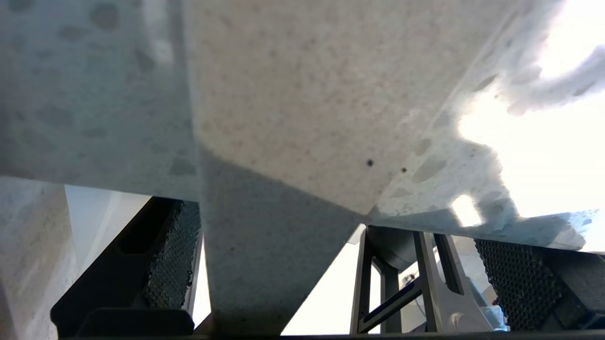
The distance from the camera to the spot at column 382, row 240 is 23 inches.
